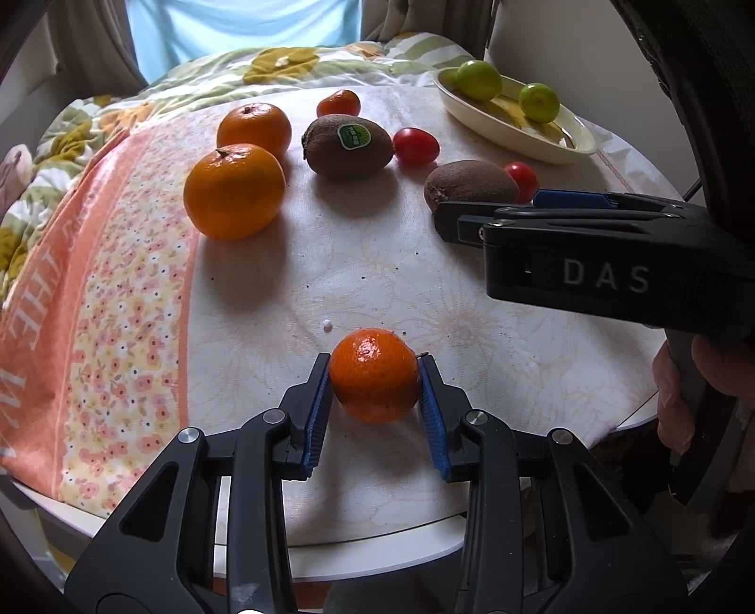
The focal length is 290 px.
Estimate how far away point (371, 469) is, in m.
0.10
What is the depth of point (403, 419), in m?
0.12
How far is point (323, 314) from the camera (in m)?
0.14
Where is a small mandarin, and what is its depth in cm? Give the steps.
Location: (374, 373)
Opposite edges: (330, 380), (418, 371)
Apparent size = √((418 - 330)² + (380 - 371)²) = 88 px
True size ≈ 3.1 cm
Distance = focal length × true size / apparent size = 290 × 3.1 / 88 = 10.2 cm
